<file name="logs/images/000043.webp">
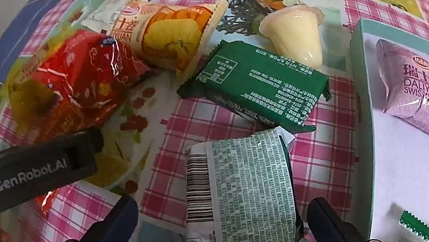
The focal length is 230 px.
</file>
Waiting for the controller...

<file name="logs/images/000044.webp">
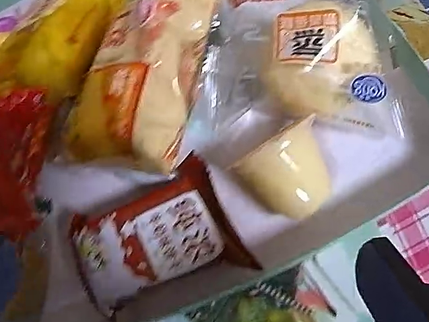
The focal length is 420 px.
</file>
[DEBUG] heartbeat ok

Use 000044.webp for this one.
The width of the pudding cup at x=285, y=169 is 3 centimeters.
